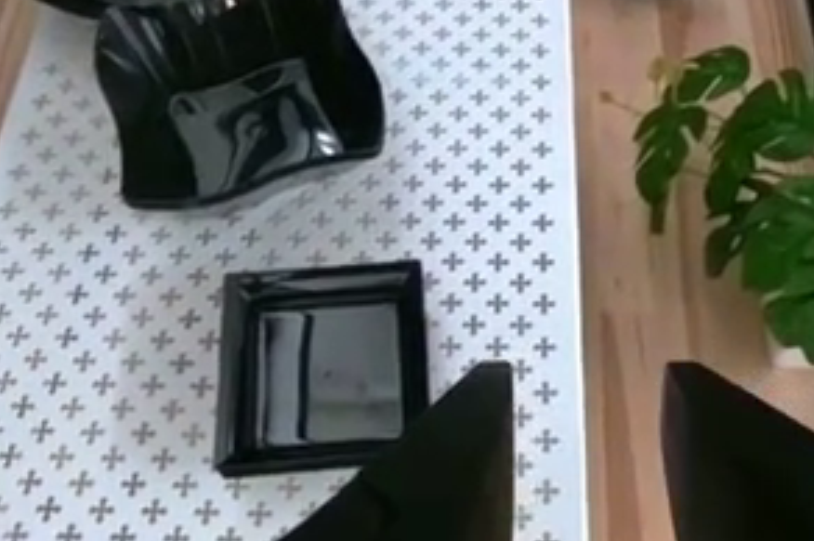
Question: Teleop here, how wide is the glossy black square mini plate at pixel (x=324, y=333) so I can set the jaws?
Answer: 2.4 inches

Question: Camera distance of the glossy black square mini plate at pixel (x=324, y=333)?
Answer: 11.2 inches

